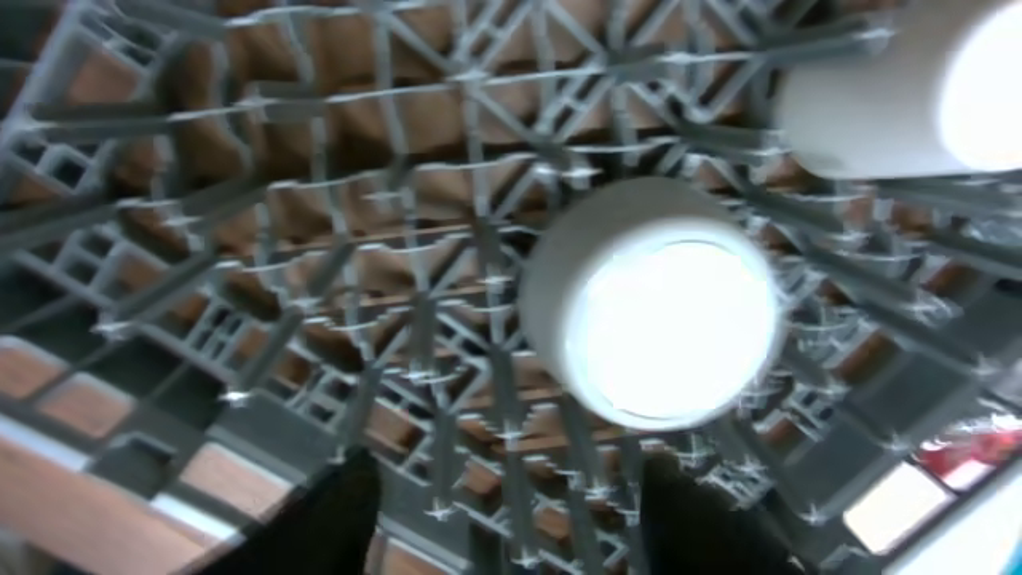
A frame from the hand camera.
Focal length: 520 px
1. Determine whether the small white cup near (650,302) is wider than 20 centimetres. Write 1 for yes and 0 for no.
0
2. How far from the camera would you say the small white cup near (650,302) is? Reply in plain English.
From where the picture was taken, the small white cup near (650,302) is about 20.8 centimetres away.
